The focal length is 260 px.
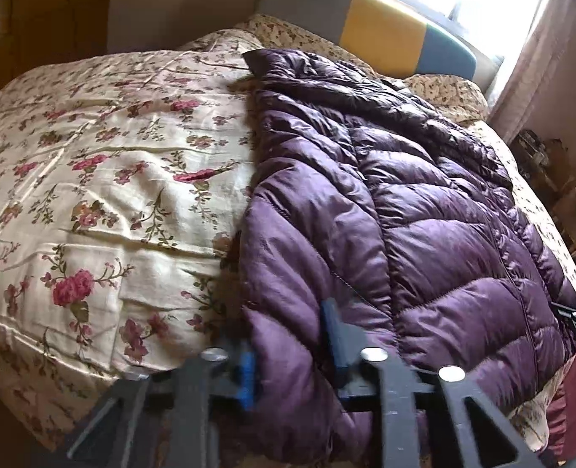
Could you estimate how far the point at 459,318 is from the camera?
0.397 ft

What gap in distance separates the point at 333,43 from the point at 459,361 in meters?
1.156

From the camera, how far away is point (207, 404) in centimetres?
5.7

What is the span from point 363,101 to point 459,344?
27.8cm

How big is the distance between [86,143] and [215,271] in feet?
0.642

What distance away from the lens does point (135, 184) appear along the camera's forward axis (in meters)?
0.159

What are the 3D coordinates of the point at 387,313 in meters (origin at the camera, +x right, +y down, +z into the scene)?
(0.053, 0.042, 0.128)

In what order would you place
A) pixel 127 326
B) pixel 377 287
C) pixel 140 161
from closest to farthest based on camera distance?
pixel 127 326, pixel 377 287, pixel 140 161

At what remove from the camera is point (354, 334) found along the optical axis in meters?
0.090

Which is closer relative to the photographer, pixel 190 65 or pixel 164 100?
pixel 164 100

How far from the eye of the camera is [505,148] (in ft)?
2.654

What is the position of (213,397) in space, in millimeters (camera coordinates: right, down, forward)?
(-22, 48, 64)

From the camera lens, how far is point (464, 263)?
6.08 inches

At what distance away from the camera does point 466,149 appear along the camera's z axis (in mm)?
332

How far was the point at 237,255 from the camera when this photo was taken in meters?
0.146

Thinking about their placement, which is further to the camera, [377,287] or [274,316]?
[377,287]

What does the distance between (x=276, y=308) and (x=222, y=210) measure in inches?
3.37

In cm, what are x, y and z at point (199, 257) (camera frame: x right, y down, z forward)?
(-4.9, 1.3, 13.9)

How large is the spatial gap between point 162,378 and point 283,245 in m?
0.079

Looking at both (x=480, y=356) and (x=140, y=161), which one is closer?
(x=480, y=356)

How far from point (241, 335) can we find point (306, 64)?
1.252 feet

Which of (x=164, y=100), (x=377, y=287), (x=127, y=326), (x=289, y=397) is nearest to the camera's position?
(x=289, y=397)

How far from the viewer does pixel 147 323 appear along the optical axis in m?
0.111
